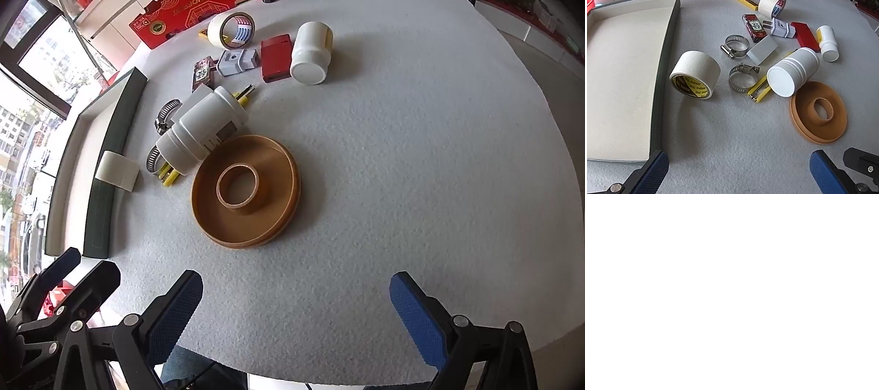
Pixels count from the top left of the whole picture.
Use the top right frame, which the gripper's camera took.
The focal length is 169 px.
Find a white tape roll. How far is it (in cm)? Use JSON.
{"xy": [696, 74], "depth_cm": 14.8}
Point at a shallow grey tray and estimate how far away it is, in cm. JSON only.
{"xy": [667, 48], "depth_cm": 19.2}
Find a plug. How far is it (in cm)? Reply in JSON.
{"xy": [780, 27], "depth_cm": 24.6}
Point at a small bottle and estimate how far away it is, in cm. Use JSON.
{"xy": [827, 43], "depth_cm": 23.5}
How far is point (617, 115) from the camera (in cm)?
16.0
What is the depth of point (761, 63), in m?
0.226
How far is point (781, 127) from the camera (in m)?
0.186
